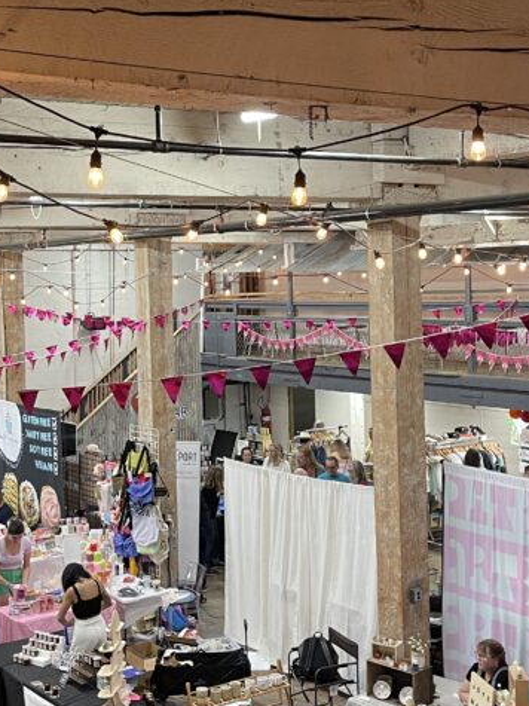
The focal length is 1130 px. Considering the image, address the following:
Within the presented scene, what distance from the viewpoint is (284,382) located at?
54.0 feet

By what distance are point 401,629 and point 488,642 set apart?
1.93m

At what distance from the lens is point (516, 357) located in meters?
13.8

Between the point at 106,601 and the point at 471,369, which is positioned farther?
the point at 471,369

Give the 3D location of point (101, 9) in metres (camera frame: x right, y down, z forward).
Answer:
(-0.40, -0.85, 2.71)

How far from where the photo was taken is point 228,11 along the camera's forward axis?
2.92 m

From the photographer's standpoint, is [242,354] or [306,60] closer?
[306,60]

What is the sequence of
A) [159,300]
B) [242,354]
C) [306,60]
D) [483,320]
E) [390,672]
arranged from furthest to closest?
[242,354]
[483,320]
[159,300]
[390,672]
[306,60]

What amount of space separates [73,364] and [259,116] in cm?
1343

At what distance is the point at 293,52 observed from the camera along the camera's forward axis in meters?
3.05

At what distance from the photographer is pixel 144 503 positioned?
1204 centimetres

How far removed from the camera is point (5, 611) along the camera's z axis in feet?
32.0

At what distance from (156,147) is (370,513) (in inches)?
210

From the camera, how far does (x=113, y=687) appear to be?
7573mm

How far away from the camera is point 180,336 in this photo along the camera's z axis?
17.5 meters

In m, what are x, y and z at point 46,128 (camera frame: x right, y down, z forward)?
(-1.42, -1.47, 7.21)

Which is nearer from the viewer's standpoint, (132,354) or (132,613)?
(132,613)

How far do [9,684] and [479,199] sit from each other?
15.8 ft

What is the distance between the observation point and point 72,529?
12.1 m

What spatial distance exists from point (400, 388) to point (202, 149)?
404 cm

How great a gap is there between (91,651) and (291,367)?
26.7 feet

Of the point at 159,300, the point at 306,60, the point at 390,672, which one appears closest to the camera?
the point at 306,60

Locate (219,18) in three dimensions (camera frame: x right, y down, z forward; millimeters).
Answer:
(-118, -879, 2907)
